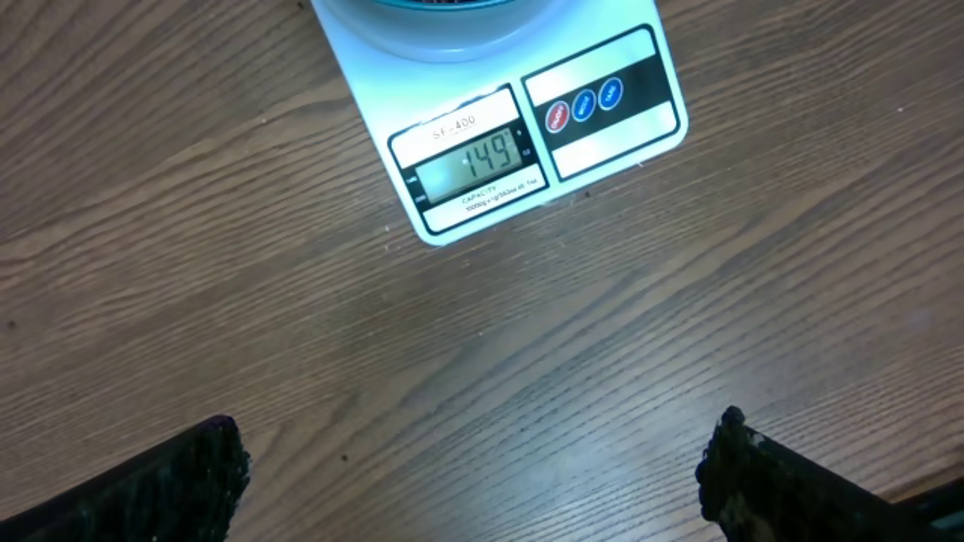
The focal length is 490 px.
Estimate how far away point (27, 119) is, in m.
0.266
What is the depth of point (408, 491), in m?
0.304
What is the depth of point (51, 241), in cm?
27.7
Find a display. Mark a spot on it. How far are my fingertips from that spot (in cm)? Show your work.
Where the fingertips would meet: at (479, 445), depth ≈ 9.5 cm
Display: at (487, 157), depth ≈ 25.2 cm
Ahead = object depth − fingertip depth = 25.2 − 9.5 = 15.7 cm
Right of the fingertips ≈ 0.2 cm
Down from the fingertips ≈ -9.3 cm
Total distance = √(ahead² + right² + down²) = √(15.7² + 0.2² + (-9.3)²) = 18.2 cm
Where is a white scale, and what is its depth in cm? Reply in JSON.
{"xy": [517, 92], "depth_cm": 24.4}
